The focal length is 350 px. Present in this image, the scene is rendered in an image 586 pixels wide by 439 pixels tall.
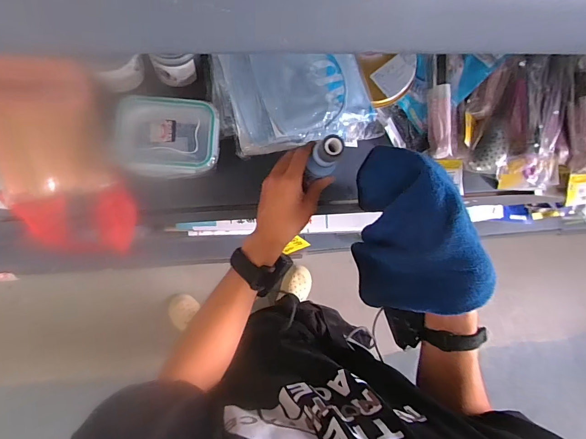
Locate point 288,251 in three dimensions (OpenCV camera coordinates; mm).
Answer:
(-16, 97, 1049)

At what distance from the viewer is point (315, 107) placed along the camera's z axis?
0.479m

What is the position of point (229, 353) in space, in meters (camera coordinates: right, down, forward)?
(-0.086, 0.181, 0.461)

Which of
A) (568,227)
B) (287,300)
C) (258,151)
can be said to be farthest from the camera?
(568,227)

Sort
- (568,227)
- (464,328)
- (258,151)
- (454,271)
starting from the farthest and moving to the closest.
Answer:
(568,227) → (258,151) → (464,328) → (454,271)

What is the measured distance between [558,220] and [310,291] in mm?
1205

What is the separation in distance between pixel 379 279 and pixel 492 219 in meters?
0.880

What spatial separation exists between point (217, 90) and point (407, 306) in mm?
386

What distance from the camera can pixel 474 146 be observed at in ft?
1.786

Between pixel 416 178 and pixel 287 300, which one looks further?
pixel 287 300

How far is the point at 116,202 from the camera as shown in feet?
1.525

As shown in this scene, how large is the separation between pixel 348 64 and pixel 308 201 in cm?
22.0

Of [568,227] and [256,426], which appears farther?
[568,227]

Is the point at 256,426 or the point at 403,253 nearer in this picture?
the point at 256,426

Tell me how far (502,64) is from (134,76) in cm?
54.6

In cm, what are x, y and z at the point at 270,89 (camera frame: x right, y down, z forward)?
(-3.2, -18.1, 47.9)

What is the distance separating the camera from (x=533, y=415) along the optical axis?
194.6 centimetres

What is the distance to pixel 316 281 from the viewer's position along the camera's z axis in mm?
1480

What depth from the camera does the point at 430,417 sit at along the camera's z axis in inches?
14.35

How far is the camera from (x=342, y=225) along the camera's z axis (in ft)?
2.752

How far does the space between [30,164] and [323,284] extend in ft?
3.840

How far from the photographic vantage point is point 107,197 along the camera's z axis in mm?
467

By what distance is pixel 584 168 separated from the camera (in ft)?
1.888
